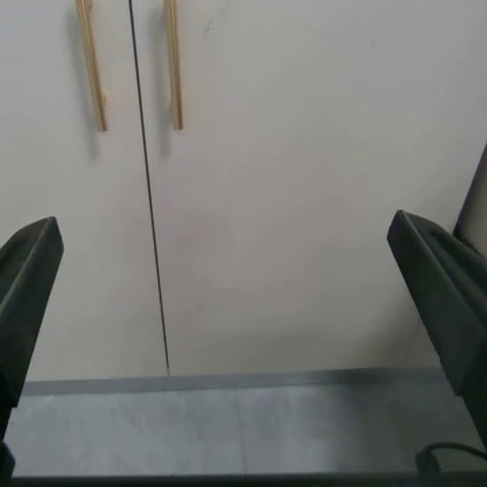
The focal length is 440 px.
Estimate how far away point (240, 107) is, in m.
0.48
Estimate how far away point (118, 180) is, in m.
0.53
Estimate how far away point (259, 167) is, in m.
0.53
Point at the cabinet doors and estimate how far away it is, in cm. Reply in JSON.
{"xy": [276, 202], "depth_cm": 55.7}
